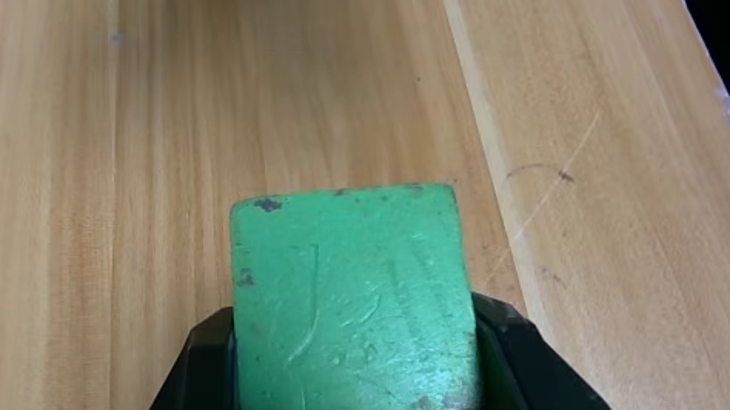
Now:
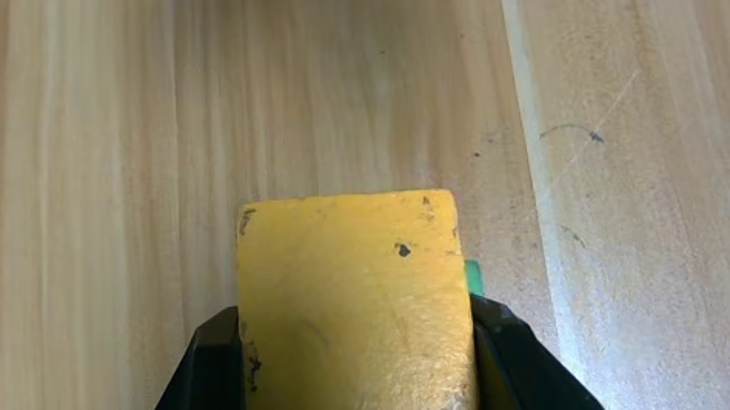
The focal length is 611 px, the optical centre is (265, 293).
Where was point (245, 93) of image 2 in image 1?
[191, 133]
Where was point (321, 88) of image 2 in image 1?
[273, 129]
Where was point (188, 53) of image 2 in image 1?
[132, 94]
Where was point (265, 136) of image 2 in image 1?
[212, 176]
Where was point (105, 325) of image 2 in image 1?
[17, 384]
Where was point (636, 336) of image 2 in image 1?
[635, 386]
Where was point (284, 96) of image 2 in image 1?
[233, 136]
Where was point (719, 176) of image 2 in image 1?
[698, 214]
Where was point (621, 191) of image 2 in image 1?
[598, 230]
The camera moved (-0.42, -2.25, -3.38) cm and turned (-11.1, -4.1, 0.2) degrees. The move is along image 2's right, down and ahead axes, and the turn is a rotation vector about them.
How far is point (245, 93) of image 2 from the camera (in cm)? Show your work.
In image 1: (191, 133)
Lens distortion: small
With the camera's turn undone = (191, 133) rotated by (11.1, 4.1, -0.2) degrees = (231, 0)
Disparity in y = 0 - 93 = -93 px
Pixels from centre = 0 - 293 = -293 px
Depth = (focal length · move down - pixels from centre · move ahead) / disparity = (611 · (-2.25) - (-293) · (-3.38)) / (-93) = (-1374.75 - 990.34) / (-93) = -2365.09 / (-93) = 25.4 cm
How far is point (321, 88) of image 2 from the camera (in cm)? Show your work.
In image 1: (273, 129)
Lens distortion: small
With the camera's turn undone = (273, 129) rotated by (11.1, 4.1, -0.2) degrees = (318, -8)
Disparity in y = -8 - 88 = -96 px
Pixels from centre = -8 - 293 = -301 px
Depth = (focal length · move down - pixels from centre · move ahead) / disparity = (611 · (-2.25) - (-301) · (-3.38)) / (-96) = (-1374.75 - 1017.38) / (-96) = -2392.13 / (-96) = 24.9 cm
